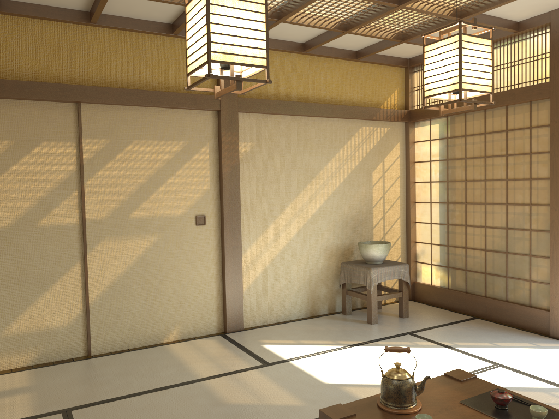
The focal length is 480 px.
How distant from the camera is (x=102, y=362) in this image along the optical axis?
4102 millimetres

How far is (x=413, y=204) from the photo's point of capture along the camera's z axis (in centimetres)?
605

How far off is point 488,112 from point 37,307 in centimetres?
475

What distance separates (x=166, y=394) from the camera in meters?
3.44

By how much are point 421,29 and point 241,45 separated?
3.63 metres

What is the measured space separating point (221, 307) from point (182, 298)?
1.42 ft

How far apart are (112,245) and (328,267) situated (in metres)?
2.40

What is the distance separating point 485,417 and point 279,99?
3711 mm

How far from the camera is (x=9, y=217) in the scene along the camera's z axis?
399 cm

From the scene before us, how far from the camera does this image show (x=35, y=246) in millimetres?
4088

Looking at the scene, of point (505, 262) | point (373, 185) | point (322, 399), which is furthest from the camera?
point (373, 185)

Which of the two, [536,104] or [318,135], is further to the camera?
[318,135]

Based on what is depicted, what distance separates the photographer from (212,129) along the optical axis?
4.80 m

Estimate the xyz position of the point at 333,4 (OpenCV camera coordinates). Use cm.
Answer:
(45, -169, 398)

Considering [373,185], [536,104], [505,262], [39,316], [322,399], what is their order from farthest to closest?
[373,185] > [505,262] > [536,104] > [39,316] > [322,399]

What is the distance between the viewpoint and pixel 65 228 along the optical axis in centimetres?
420

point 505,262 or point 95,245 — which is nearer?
point 95,245

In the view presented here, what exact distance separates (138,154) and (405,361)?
9.70 feet

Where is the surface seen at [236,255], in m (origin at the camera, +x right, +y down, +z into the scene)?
(-0.44, 0.47, 4.88)

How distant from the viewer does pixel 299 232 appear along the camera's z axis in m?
5.33

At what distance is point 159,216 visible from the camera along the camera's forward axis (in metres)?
4.57

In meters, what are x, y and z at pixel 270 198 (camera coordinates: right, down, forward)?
(-0.10, -0.12, 5.14)

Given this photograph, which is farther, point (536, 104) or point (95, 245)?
point (536, 104)
